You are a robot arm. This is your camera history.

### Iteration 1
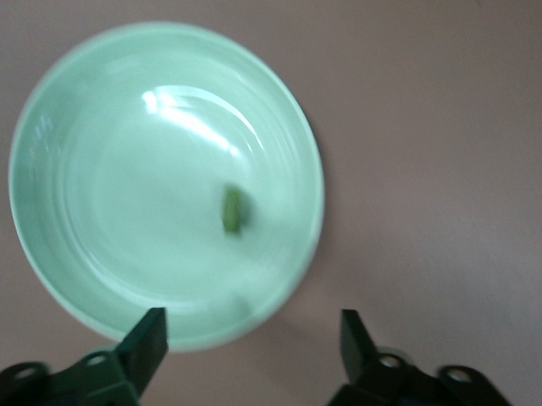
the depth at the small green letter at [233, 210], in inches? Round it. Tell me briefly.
I'd say 8 in.

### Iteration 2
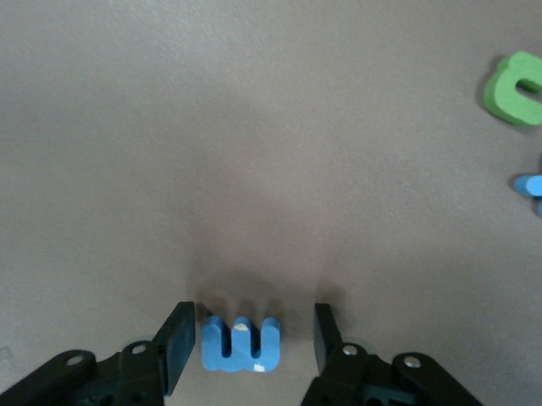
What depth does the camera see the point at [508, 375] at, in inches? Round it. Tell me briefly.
6 in, roughly.
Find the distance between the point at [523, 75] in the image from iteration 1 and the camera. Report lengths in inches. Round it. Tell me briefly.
8 in, roughly.
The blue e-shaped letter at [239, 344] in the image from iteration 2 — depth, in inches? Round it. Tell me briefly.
Its depth is about 6 in.
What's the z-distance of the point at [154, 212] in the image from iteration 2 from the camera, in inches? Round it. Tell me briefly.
About 6 in.
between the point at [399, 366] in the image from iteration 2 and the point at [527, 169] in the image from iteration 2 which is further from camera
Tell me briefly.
Farther: the point at [527, 169] in the image from iteration 2
